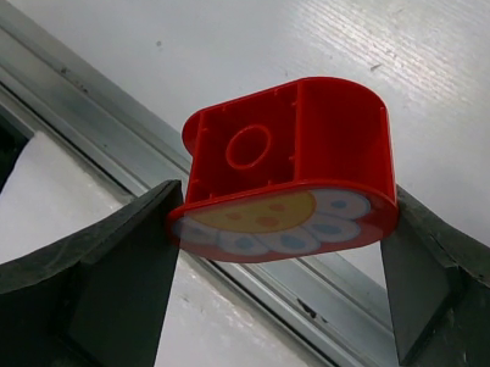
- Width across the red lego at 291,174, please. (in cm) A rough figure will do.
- 5 cm
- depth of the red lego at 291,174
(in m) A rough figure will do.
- 0.11 m
